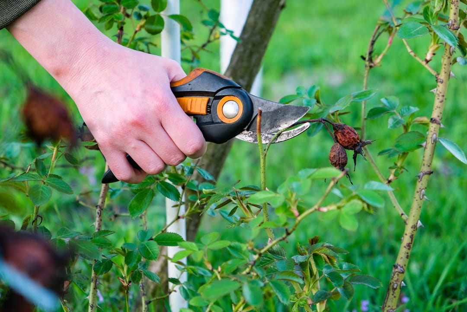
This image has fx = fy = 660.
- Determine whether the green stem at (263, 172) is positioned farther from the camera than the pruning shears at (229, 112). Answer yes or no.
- No.
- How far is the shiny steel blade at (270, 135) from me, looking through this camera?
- Somewhere near 58.1 centimeters.
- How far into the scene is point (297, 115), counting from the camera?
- It's roughly 57.0 centimeters from the lens.
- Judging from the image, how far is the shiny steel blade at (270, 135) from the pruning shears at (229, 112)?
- Approximately 4.4 centimeters.
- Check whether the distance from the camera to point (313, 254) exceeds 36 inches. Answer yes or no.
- No.
